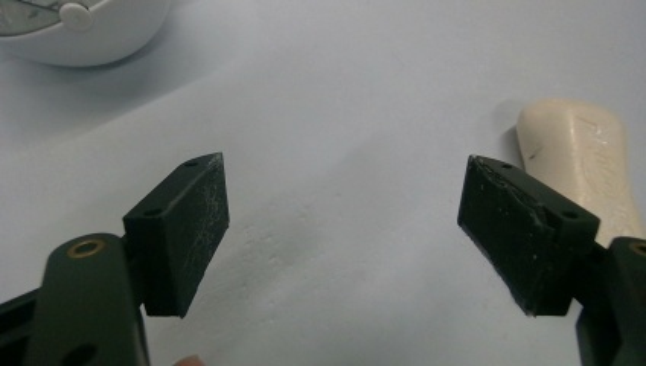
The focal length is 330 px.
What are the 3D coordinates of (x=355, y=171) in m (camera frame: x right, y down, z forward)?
(0.017, -0.005, 0.162)

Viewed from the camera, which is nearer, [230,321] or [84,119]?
[230,321]

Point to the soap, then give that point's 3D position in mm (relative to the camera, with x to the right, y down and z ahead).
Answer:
(585,173), at (115, -4, 142)

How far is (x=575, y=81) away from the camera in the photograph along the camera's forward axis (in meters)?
0.21

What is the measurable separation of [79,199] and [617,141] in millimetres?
241

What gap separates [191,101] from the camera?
0.17 meters

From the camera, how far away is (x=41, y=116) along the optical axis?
0.15m

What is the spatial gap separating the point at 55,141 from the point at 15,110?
2.5 cm

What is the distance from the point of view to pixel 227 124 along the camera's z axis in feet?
0.53

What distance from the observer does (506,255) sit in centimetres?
8.3

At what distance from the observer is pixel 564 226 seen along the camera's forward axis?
2.70 inches

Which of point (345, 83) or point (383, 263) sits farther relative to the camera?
point (345, 83)

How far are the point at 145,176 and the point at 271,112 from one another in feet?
0.22

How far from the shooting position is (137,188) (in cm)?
14.4

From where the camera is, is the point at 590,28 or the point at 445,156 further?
the point at 590,28

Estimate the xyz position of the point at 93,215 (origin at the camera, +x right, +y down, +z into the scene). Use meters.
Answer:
(-0.095, 0.014, 0.137)

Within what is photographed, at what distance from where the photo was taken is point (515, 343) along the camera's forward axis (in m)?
0.14
